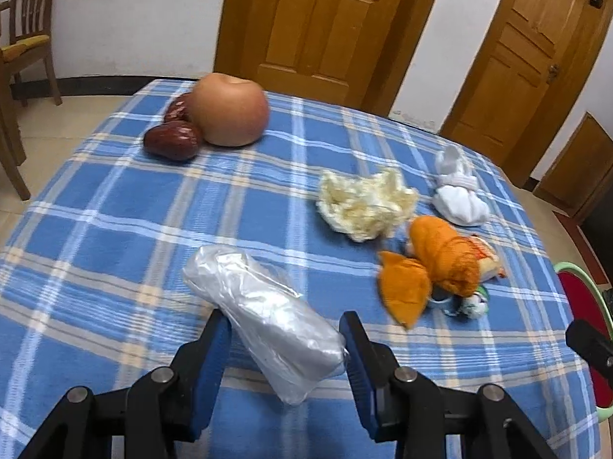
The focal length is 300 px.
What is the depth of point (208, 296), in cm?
10.8
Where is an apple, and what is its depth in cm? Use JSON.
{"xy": [229, 115], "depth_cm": 22.9}
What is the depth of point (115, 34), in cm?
110.2
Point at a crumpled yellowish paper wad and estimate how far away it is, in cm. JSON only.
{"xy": [366, 203], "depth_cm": 19.0}
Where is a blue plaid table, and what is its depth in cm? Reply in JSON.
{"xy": [96, 260], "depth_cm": 16.1}
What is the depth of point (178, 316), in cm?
15.3
